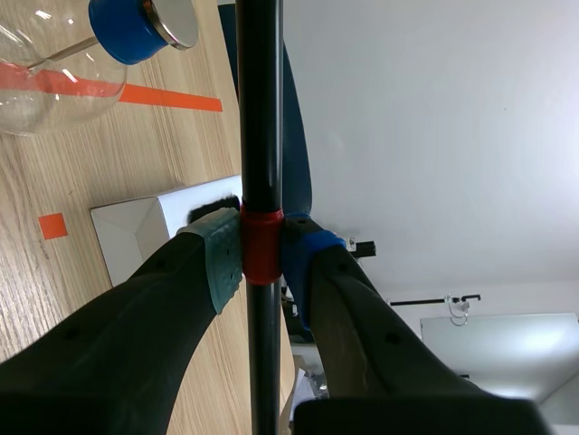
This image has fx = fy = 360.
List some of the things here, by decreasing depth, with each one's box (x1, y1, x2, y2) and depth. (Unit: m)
- dark blue chair: [219, 5, 312, 214]; 0.707 m
- orange tape strip: [0, 63, 223, 111]; 0.474 m
- white box: [91, 176, 242, 285]; 0.306 m
- orange tape square: [39, 213, 68, 240]; 0.281 m
- clear glass flask: [0, 0, 197, 135]; 0.209 m
- blue cap: [89, 0, 167, 65]; 0.202 m

